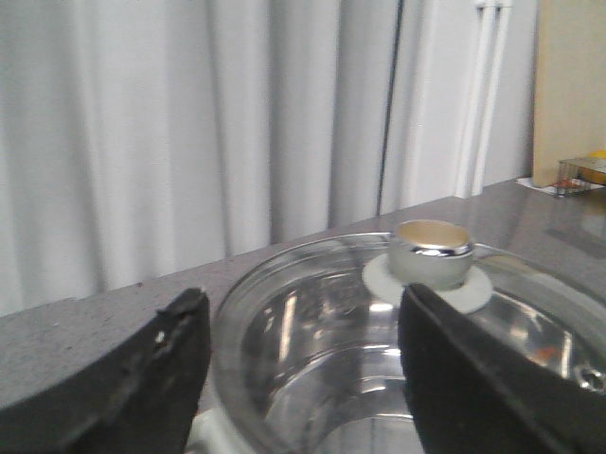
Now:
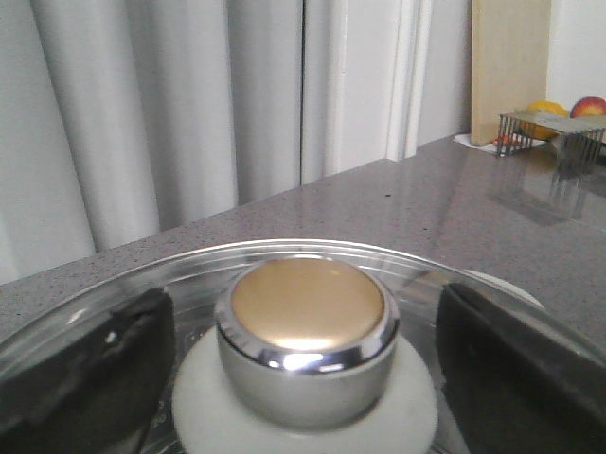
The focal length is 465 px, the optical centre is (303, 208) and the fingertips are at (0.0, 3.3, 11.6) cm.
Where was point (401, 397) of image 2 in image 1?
[473, 284]
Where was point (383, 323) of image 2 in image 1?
[466, 243]
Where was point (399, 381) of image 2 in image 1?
[472, 279]
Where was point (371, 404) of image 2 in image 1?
[460, 284]
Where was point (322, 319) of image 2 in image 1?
[439, 239]
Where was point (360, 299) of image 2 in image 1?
[455, 234]
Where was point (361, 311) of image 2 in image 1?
[456, 239]
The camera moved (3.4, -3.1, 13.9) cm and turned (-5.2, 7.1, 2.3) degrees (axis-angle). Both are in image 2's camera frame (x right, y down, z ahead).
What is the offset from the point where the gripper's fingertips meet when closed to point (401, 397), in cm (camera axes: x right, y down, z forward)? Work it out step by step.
Match in image 1: (473, 284)
Lens distortion: small
Without the rotation = (473, 284) rotated by (5.2, -7.1, -2.3) degrees = (411, 234)
Parallax in y = 234 − 397 = -163 px
Pixels from centre = 234 − 208 = 26 px
Depth = (focal length × move down − pixels from centre × move ahead) ÷ parallax = (465 × (-3.1) − 26 × 13.9) ÷ (-163) = (-1441.5 − 361.4) ÷ (-163) = -1802.9 ÷ (-163) = 11.1 cm
Right of the camera = (x − centre x) × depth ÷ focal length = (401 − 303) × 11.1 ÷ 465 = 2.3 cm
Down from the camera = (y − centre y) × depth ÷ focal length = (397 − 208) × 11.1 ÷ 465 = 4.5 cm
From the fingertips = (right, down, depth) − fingertips = (2.3, 4.5, 11.1) − (0.0, 3.3, 11.6) = (2.3, 1.2, -0.5) cm
Between the fingers? maybe
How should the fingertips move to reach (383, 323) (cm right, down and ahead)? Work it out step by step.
Match in image 1: (466, 243)
Lens distortion: small
Without the rotation = (466, 243) rotated by (5.2, -7.1, -2.3) degrees = (404, 195)
Parallax in y = 195 − 323 = -128 px
Pixels from centre = 195 − 208 = -13 px
Depth = (focal length × move down − pixels from centre × move ahead) ÷ parallax = (465 × (-3.1) − (-13) × 13.9) ÷ (-128) = (-1441.5 − (-180.7)) ÷ (-128) = -1260.8 ÷ (-128) = 9.8 cm
Right of the camera = (x − centre x) × depth ÷ focal length = (383 − 303) × 9.8 ÷ 465 = 1.7 cm
Down from the camera = (y − centre y) × depth ÷ focal length = (323 − 208) × 9.8 ÷ 465 = 2.4 cm
From the fingertips = (right, down, depth) − fingertips = (1.7, 2.4, 9.8) − (0.0, 3.3, 11.6) = (1.7, -0.9, -1.8) cm
Between the fingers? maybe
